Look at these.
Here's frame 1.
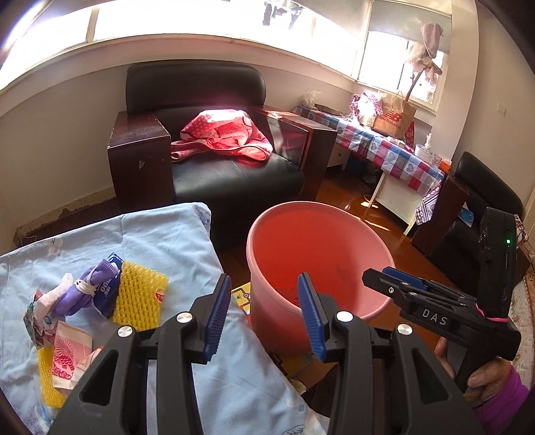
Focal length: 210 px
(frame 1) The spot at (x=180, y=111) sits 816 mm from the camera.
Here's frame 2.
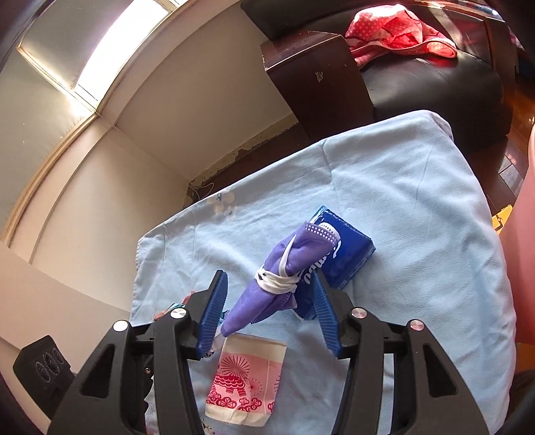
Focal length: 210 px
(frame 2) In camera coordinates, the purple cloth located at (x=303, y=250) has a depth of 120 mm.
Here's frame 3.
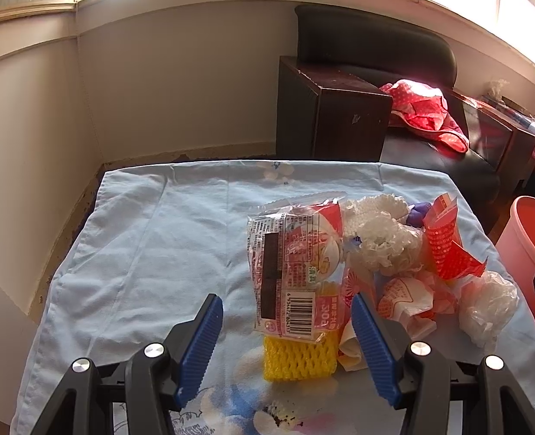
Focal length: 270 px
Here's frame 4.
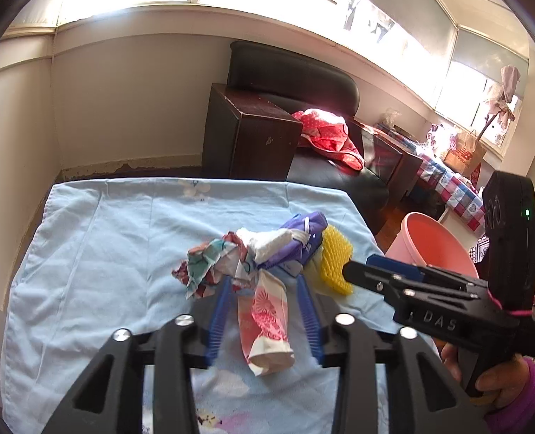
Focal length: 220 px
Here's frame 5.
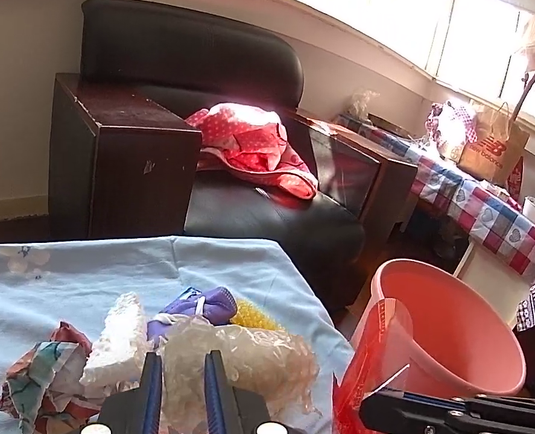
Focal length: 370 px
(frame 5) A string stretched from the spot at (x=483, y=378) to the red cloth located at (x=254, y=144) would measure 805 mm.
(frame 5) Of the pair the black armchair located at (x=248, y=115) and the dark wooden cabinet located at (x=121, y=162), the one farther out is the black armchair.
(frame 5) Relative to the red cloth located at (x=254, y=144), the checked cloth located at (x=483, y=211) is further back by 367 mm.
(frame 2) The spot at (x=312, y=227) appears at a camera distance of 118 mm.
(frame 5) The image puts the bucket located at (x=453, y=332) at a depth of 466 mm.
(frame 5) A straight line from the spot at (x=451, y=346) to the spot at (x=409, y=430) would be 389 mm long.
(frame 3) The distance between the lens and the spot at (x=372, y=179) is 348 mm.
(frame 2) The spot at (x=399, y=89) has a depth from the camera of 361 mm.
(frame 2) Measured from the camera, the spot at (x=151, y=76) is 758 mm away.
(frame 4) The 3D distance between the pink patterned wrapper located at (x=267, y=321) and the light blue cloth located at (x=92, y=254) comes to 210 mm.
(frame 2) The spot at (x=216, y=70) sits 827 mm from the camera.
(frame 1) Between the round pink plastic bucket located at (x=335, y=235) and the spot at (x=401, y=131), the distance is 1586 mm.
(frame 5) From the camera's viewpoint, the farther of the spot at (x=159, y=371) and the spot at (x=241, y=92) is the spot at (x=241, y=92).
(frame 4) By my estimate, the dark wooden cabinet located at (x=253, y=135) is 537 mm from the camera.
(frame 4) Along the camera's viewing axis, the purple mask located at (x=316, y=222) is 242 mm out.
